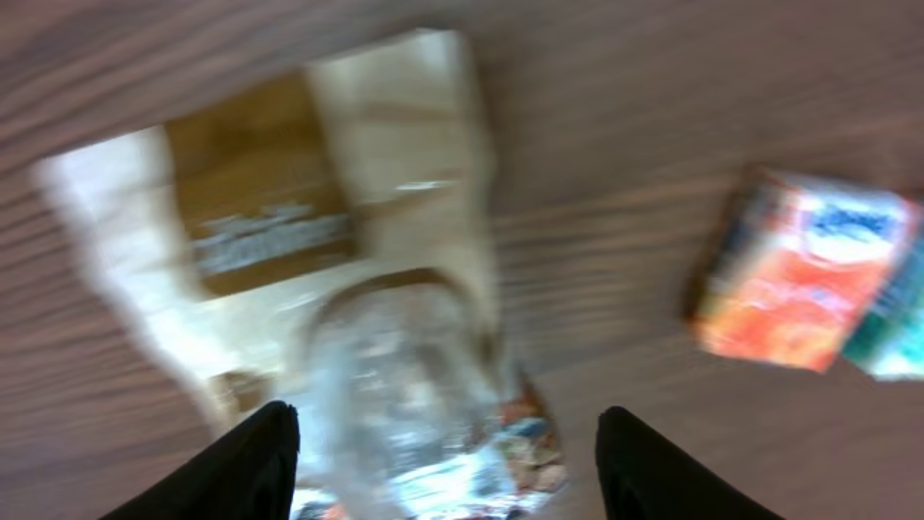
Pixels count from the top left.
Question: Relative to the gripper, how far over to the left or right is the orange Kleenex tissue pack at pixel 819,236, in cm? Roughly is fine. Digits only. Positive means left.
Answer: -13

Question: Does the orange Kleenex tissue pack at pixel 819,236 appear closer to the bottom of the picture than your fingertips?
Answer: no

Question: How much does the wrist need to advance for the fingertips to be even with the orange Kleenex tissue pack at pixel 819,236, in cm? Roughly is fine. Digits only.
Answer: 9

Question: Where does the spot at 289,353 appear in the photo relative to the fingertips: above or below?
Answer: above

